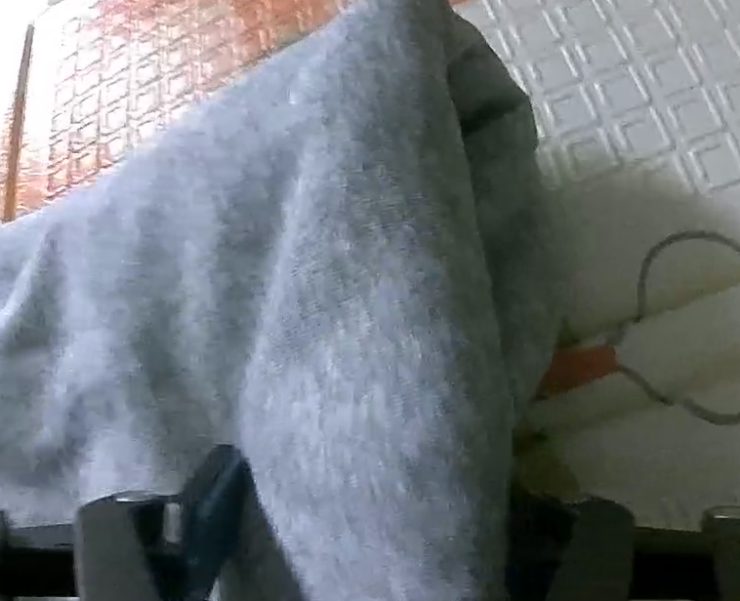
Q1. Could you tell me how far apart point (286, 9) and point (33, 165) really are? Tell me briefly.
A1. A string stretched from point (286, 9) to point (33, 165) would measure 14.0 cm.

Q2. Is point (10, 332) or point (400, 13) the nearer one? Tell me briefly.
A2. For point (10, 332) versus point (400, 13), closer to the camera is point (400, 13).

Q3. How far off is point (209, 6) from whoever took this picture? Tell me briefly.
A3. In camera coordinates, point (209, 6) has a depth of 30.7 cm.

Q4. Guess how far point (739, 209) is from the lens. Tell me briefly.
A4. Relative to the camera, point (739, 209) sits at a depth of 18.6 cm.

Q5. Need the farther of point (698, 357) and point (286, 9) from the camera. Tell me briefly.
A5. Given point (698, 357) and point (286, 9), the farther one from the lens is point (286, 9).

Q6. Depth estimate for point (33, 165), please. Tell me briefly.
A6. From the viewpoint of this photo, point (33, 165) is 31.9 cm away.

